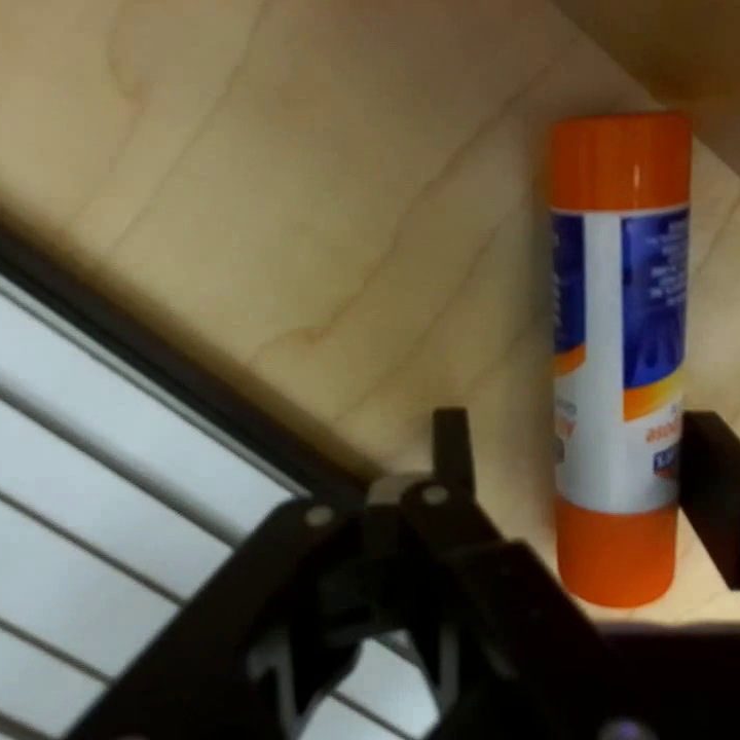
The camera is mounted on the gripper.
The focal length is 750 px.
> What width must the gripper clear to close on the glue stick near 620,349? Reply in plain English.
It measures about 1.0 inches.
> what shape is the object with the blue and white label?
a cylinder
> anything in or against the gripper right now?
looks like one finger is against the glue stick
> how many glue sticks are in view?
There is one glue stick.
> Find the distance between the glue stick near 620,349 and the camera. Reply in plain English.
I'd estimate 5.8 inches.
